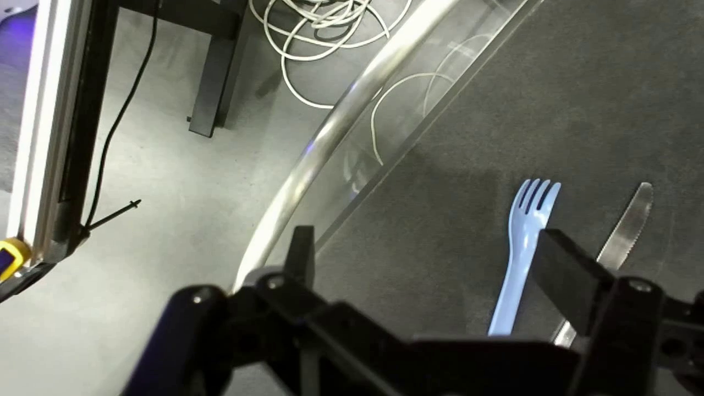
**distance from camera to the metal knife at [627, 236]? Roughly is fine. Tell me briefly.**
The metal knife at [627, 236] is at a depth of 29 centimetres.

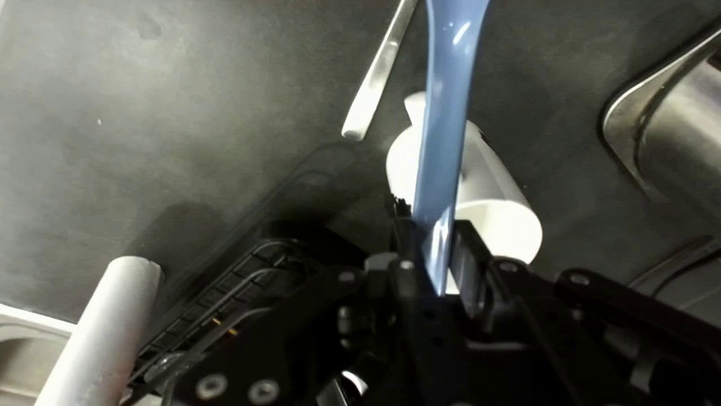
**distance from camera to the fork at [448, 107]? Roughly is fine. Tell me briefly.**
The fork at [448, 107] is at a depth of 15 centimetres.

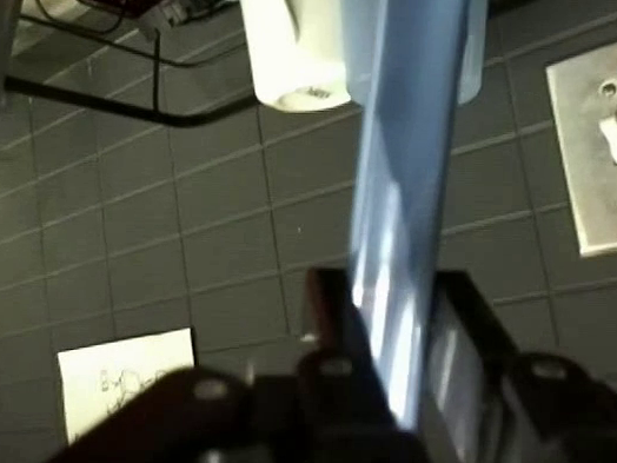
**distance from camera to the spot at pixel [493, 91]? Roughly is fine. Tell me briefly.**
The spot at pixel [493, 91] is at a depth of 52 centimetres.

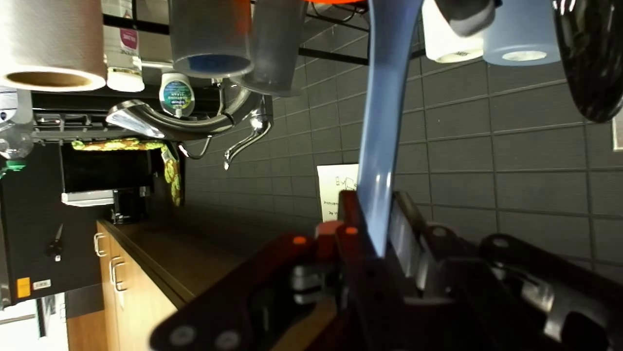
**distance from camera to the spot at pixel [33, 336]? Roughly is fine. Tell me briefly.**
The spot at pixel [33, 336] is at a depth of 388 centimetres.

